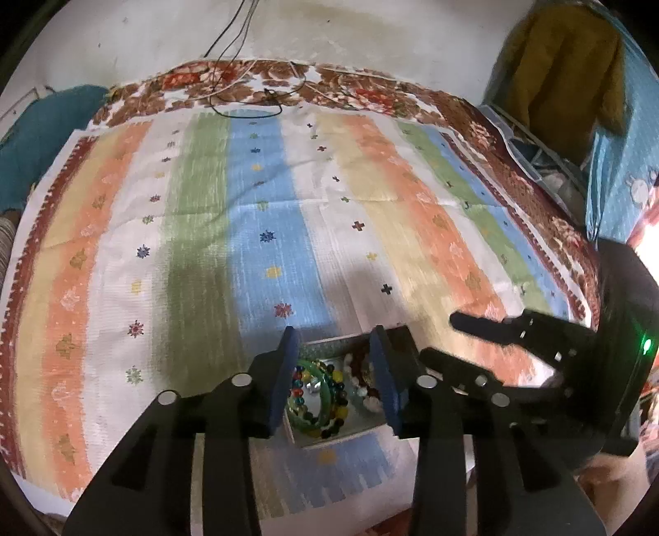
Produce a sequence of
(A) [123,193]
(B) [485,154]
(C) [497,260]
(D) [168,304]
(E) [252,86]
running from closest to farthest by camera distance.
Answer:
1. (D) [168,304]
2. (A) [123,193]
3. (C) [497,260]
4. (E) [252,86]
5. (B) [485,154]

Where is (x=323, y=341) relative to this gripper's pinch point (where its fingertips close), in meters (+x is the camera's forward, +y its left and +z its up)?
(0.094, 0.009, -0.028)

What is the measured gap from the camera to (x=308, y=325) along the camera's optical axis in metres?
0.295

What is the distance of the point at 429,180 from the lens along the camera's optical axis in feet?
1.832

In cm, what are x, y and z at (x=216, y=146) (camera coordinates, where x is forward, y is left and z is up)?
(43.9, 24.5, 26.2)

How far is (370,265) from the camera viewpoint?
1.189ft

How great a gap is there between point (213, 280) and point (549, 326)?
1.155 feet

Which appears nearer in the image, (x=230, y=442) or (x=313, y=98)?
(x=230, y=442)

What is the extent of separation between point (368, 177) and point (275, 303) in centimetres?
32.5

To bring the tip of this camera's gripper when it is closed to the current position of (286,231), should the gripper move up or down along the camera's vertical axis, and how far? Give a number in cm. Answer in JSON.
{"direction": "up", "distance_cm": 9.4}

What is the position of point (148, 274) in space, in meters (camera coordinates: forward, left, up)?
(0.267, 0.243, -0.003)

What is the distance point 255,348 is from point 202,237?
176mm

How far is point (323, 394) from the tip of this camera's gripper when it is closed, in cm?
15.3

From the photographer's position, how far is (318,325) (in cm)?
29.8

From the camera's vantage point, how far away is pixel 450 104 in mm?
869

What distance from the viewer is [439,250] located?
423 mm

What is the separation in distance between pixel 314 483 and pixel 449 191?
63.2cm

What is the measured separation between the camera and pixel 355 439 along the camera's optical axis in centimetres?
22.3

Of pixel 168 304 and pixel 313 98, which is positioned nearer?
pixel 168 304

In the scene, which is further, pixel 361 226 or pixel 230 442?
pixel 361 226

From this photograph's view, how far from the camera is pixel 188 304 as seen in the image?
0.869 ft

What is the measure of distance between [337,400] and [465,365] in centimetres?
16.2

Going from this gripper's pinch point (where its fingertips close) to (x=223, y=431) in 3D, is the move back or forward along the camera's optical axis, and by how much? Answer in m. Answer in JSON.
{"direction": "back", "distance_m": 0.073}

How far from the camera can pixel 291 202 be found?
15.50 inches

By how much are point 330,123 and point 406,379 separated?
662 millimetres

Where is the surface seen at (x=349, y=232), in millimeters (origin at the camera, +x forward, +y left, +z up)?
(388, -24, 61)

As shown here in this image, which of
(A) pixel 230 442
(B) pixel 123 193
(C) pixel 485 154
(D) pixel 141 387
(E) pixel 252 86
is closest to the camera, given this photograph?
(A) pixel 230 442
